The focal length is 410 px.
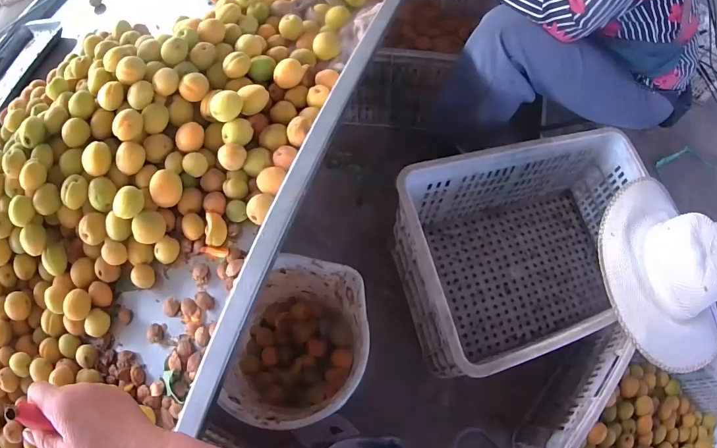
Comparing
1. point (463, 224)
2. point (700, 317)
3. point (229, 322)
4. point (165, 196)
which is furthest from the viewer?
point (463, 224)

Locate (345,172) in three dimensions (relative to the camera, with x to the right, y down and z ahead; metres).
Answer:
(-0.032, -0.127, 0.990)

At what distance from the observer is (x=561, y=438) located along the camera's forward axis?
55.7 cm

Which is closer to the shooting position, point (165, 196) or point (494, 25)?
point (165, 196)

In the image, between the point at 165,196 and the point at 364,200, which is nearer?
the point at 165,196

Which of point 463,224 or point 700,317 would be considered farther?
point 463,224

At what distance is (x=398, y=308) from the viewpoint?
85.1 cm

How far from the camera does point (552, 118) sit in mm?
1074

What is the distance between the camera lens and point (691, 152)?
1.087 m

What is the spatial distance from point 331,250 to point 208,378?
564 mm

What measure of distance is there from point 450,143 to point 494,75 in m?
0.301

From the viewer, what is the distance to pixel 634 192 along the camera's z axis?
26.17 inches

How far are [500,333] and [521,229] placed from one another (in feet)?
0.861

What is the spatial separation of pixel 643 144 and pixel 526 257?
607mm

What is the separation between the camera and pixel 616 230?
640mm

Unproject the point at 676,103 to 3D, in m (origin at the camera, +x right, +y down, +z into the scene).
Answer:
(0.722, -0.282, 0.685)

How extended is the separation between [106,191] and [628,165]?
3.157 feet

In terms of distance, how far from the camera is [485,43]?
23.73 inches

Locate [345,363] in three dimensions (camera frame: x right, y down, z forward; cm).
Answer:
(-2.5, 26.0, 72.3)

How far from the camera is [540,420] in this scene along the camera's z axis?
0.690 m

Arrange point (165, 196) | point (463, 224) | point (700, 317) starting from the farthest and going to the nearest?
point (463, 224) > point (700, 317) > point (165, 196)

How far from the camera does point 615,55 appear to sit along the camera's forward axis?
2.014 feet

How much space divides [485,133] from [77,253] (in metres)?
0.743
